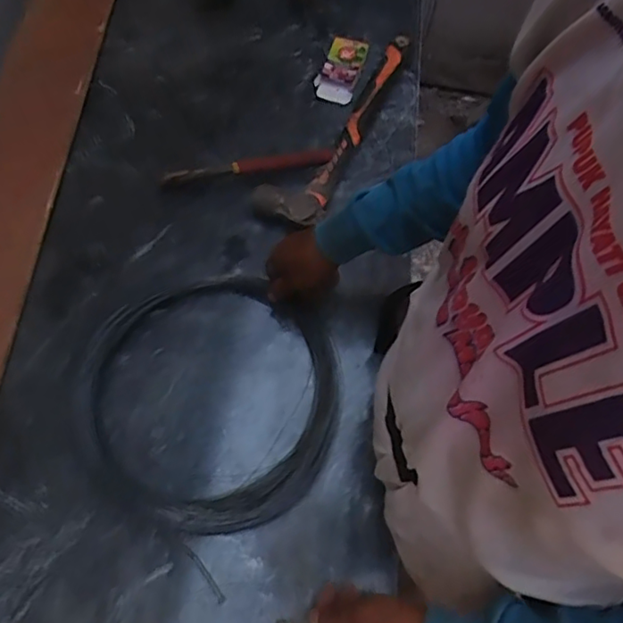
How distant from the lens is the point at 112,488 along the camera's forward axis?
63.2 centimetres

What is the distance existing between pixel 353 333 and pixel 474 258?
0.377 metres

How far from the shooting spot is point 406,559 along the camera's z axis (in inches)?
23.93

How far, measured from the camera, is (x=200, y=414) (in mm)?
674

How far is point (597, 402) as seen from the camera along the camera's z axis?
0.250 m

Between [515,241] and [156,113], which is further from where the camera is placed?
[156,113]

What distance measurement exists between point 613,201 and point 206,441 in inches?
20.39

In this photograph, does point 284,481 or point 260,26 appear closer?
point 284,481

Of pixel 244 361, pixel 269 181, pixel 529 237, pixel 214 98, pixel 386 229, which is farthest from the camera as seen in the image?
pixel 214 98

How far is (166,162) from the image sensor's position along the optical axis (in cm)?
80.9

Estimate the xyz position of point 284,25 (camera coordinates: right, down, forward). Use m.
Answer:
(-0.043, -0.449, 0.937)

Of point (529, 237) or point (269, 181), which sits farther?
point (269, 181)

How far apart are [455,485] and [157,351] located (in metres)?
0.420

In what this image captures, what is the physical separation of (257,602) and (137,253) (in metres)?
0.428

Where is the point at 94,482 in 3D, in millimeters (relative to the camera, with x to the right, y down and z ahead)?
(-231, 181, 634)

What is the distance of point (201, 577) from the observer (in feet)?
1.981

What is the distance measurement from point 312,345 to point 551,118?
0.447 m

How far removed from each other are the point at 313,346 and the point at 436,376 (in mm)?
321

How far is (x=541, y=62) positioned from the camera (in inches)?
12.19

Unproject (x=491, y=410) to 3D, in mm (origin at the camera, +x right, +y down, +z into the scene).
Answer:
(97, 53, 323)

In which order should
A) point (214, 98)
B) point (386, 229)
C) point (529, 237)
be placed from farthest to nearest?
point (214, 98) > point (386, 229) > point (529, 237)

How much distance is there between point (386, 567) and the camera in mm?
609

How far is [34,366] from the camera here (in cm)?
67.5
